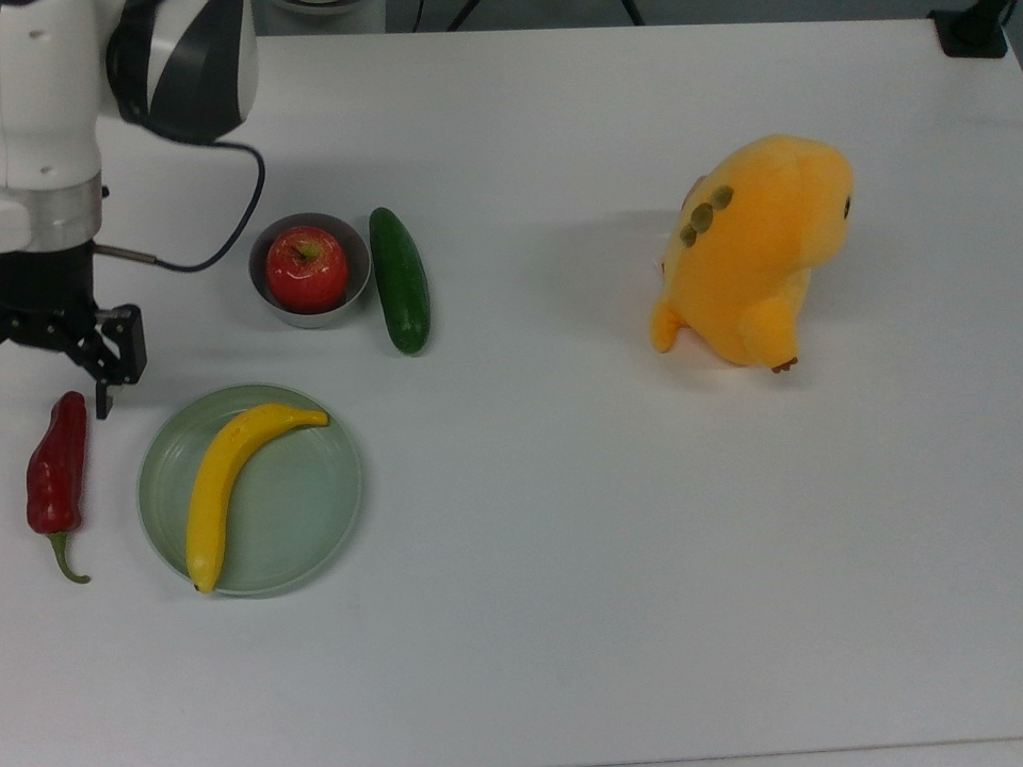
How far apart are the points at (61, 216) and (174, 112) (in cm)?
10.6
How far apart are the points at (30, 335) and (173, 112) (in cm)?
20.1
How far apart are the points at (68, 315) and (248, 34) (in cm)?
24.0
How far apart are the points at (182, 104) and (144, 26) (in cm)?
5.4
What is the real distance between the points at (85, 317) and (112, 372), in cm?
5.4
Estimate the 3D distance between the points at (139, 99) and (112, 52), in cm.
3.4
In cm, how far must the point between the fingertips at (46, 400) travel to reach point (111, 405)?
5.7
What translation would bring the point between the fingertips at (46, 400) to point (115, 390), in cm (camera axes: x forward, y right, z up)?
-1.2, 5.9, 0.8
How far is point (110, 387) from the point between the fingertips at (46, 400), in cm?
6.4
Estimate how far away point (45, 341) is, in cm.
71.4
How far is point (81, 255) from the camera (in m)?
0.662
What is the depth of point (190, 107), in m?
0.645
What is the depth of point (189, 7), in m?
0.628
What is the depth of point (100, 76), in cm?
59.3
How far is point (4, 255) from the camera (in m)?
0.640
